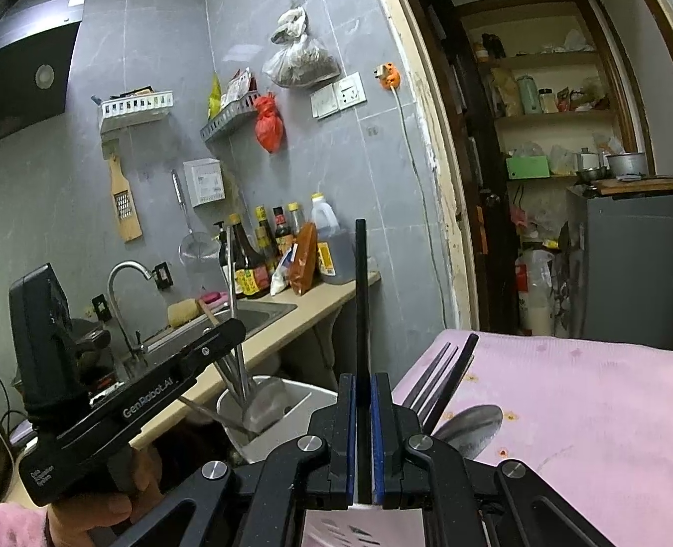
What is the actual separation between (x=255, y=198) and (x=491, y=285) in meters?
1.173

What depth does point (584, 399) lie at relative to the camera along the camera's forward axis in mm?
226

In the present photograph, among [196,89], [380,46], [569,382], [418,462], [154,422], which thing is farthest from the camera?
[196,89]

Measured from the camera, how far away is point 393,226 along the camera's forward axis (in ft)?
2.529

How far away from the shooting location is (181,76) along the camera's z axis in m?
0.878

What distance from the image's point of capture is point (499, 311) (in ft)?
4.634

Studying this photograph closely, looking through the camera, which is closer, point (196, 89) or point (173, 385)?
point (173, 385)

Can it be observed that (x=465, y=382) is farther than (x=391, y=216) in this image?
No

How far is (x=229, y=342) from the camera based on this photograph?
0.187 meters

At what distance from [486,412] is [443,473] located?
58 millimetres

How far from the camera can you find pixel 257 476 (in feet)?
0.219

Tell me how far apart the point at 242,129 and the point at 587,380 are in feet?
3.820

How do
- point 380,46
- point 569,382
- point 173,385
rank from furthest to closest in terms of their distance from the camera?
point 380,46 → point 569,382 → point 173,385

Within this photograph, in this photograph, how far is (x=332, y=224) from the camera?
31.24 inches

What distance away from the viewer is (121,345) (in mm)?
728

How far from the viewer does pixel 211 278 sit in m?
1.013

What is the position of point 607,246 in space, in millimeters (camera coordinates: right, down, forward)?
(830, -111, 669)

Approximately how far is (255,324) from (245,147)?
2.102 ft

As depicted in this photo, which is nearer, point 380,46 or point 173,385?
point 173,385

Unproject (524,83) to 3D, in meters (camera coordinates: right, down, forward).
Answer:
(1.060, -1.158, 1.292)

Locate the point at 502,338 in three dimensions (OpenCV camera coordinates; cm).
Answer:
(22.8, 8.6, 37.2)

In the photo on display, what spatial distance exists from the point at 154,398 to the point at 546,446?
0.308 m

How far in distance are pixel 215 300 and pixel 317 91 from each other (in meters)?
0.723
